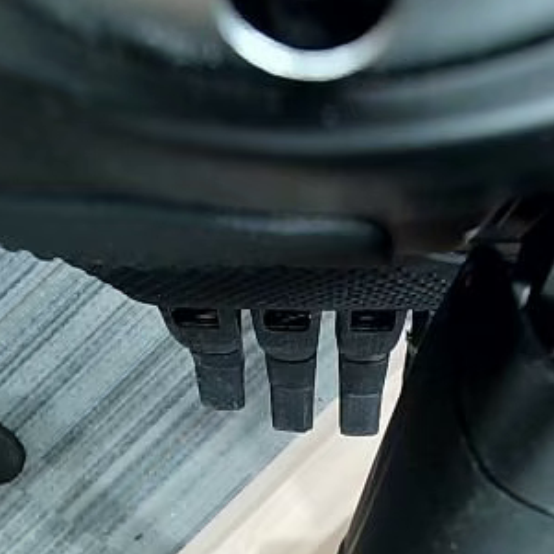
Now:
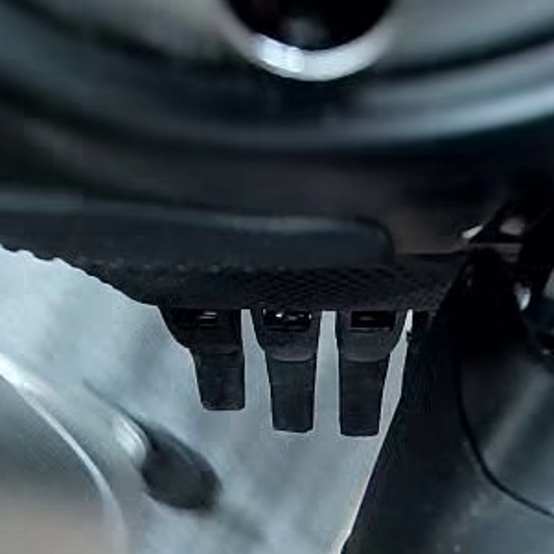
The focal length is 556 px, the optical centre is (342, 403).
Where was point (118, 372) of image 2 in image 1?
hidden
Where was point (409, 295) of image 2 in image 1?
on the gripper
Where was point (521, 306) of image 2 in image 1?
on the gripper
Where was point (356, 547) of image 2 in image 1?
on the gripper
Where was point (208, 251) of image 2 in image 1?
on the gripper
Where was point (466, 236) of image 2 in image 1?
on the gripper
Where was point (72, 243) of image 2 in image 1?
on the gripper
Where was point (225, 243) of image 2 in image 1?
on the gripper
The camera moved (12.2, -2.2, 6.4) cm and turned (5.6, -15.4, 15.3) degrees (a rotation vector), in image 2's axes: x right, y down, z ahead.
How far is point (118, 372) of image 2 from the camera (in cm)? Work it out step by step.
In image 1: hidden, so can't triangulate
Depth ≈ 54.1 cm
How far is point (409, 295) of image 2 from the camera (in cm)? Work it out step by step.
In image 1: it moves with the camera, so can't triangulate
Depth ≈ 9.7 cm
